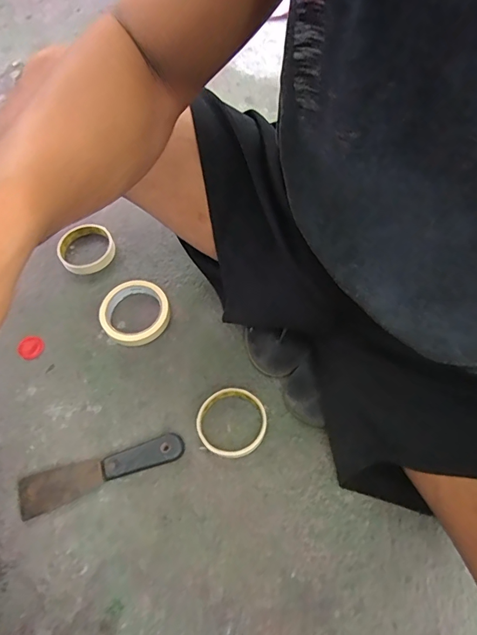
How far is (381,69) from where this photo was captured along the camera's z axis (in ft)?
0.795

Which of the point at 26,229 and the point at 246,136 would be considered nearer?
the point at 26,229

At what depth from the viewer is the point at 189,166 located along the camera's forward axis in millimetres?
457

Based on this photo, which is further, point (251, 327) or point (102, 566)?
point (251, 327)

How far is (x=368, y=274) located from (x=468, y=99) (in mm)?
151

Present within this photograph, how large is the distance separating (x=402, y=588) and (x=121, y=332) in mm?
451

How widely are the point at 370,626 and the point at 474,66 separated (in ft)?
1.629

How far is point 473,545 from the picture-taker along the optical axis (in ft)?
1.053

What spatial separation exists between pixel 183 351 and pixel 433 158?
408 mm

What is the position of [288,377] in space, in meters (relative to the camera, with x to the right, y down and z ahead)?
(0.066, 0.078, 0.557)

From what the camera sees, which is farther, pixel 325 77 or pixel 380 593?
pixel 380 593

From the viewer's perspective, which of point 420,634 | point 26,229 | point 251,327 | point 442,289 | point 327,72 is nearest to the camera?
point 26,229

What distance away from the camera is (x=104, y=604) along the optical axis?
454mm

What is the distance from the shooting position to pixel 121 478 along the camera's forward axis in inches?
20.08

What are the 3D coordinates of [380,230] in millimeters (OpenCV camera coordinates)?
(106, -65, 319)

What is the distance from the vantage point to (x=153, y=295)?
0.627 metres

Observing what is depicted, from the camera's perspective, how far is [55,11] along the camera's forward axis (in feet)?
3.344

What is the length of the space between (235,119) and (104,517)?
0.479 meters

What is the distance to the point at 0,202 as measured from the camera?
233mm

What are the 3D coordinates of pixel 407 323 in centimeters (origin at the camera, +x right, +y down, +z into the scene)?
(13.3, 0.5, 33.4)

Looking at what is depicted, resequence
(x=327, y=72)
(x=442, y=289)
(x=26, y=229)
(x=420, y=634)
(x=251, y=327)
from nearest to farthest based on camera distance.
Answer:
1. (x=26, y=229)
2. (x=327, y=72)
3. (x=442, y=289)
4. (x=420, y=634)
5. (x=251, y=327)

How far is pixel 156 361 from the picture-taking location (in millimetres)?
580

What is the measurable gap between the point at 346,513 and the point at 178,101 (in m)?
0.457
